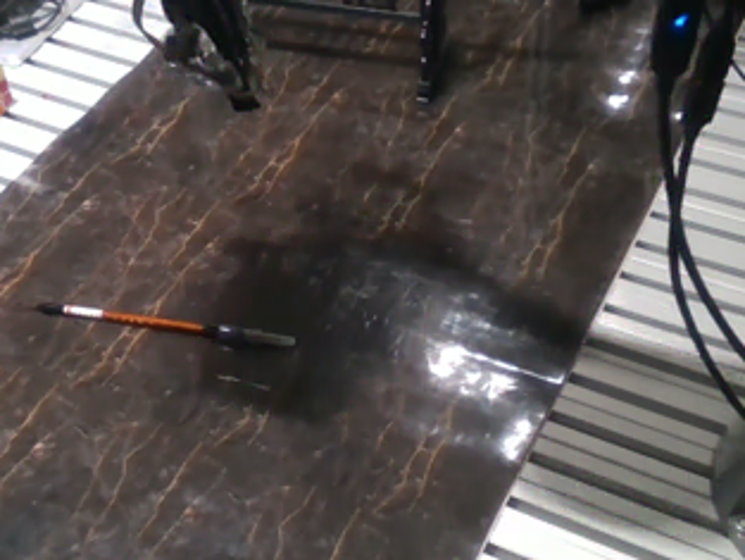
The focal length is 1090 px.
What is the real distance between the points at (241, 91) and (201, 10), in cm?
7.8
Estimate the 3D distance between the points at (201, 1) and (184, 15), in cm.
1.9
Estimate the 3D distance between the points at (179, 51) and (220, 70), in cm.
3.9
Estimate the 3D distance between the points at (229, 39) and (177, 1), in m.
0.052
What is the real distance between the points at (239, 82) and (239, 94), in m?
0.010
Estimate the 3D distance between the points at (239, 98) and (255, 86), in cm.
2.5
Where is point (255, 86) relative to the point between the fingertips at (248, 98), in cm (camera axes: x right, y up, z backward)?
0.6, 0.9, 0.2
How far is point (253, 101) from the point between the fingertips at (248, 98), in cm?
1.5
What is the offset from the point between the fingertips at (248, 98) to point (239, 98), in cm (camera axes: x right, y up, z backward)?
-0.5, -0.4, 2.0
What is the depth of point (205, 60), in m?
0.747
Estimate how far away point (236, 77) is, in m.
0.806
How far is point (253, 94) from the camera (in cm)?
82.2
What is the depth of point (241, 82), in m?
0.813
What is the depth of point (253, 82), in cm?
83.6
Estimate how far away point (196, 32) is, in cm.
76.4
